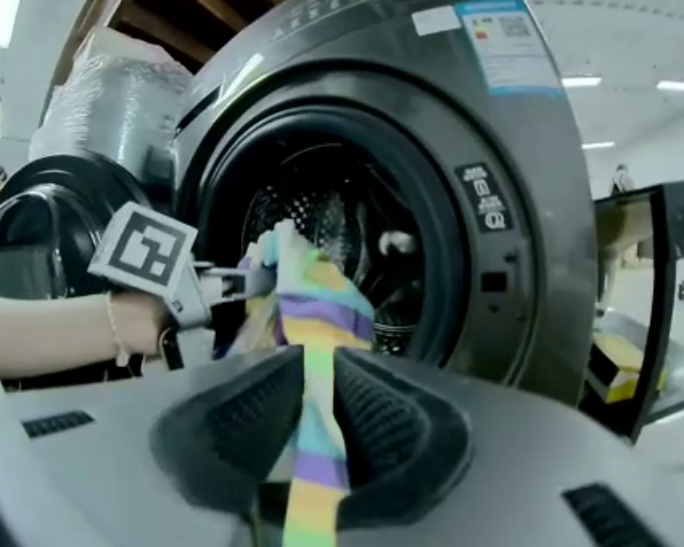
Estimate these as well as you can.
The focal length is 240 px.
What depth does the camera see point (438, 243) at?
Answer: ~193 mm
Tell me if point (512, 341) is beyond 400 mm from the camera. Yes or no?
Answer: No
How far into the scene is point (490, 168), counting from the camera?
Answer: ~159 mm
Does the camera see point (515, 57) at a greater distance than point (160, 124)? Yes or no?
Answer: No
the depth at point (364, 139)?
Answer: ~203 mm
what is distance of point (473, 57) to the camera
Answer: ~136 mm
